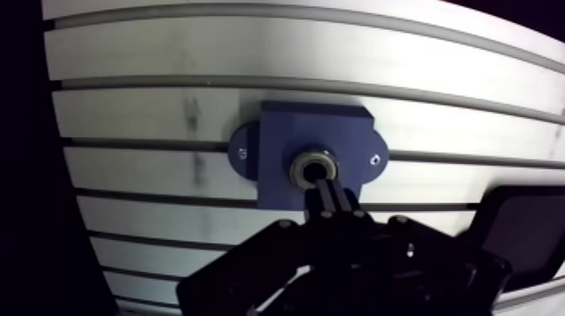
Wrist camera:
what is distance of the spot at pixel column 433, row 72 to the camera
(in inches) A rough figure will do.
8 in

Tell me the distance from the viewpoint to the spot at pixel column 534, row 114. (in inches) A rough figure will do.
9 in

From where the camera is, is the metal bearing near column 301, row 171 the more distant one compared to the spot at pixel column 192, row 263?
No

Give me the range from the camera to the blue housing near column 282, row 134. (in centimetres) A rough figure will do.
21 cm

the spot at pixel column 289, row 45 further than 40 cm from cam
No

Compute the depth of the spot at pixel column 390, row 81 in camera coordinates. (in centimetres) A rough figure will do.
21 cm

